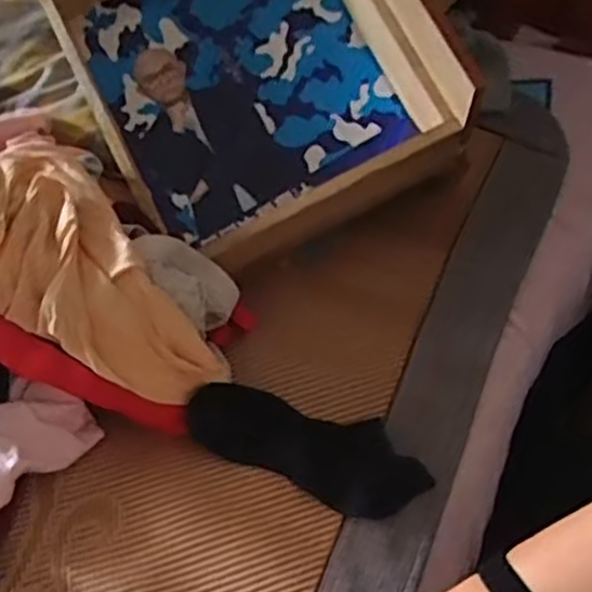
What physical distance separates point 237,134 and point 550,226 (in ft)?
1.07

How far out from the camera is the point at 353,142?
0.78 m

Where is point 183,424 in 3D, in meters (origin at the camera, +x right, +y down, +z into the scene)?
(-0.095, 0.109, 0.610)

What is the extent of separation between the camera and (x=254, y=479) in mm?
590

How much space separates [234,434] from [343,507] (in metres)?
0.11

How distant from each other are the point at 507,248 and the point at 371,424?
23.7 cm

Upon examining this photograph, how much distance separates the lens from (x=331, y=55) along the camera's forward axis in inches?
32.20

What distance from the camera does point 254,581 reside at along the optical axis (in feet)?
1.79

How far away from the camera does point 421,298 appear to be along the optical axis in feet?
2.34

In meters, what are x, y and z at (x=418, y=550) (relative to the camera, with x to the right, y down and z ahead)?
(0.096, 0.200, 0.567)

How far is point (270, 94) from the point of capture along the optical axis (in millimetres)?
814

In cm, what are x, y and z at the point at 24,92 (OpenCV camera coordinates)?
(-30.5, -22.1, 85.6)

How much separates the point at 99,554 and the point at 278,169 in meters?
0.42

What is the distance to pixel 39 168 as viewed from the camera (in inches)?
25.46

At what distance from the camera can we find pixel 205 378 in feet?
1.99

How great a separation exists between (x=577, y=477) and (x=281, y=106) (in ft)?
1.92

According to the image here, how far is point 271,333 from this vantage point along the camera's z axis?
0.69 meters

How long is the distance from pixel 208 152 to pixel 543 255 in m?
0.35
